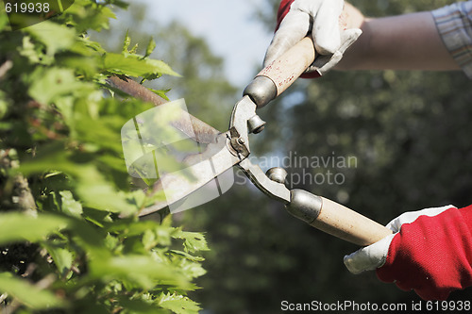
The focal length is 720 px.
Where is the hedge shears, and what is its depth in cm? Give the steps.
Pixel: (239, 156)
Opposite edges: (114, 79), (369, 243)
Apparent size = sqrt((369 - 114)^2 + (243 - 79)^2) = 303 px
Physical size ≈ 44.4 cm
Distance = focal length * physical size / apparent size = 720 * 44.4 / 303 = 105.5 cm
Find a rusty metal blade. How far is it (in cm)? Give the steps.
Pixel: (157, 100)
Opposite edges: (110, 76), (215, 140)
Apparent size = sqrt((215 - 110)^2 + (140 - 76)^2) = 123 px
Physical size ≈ 17.2 cm
Distance = focal length * physical size / apparent size = 720 * 17.2 / 123 = 100.7 cm
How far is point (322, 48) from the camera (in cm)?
122.2
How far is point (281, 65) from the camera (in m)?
1.116
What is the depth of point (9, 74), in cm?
69.7
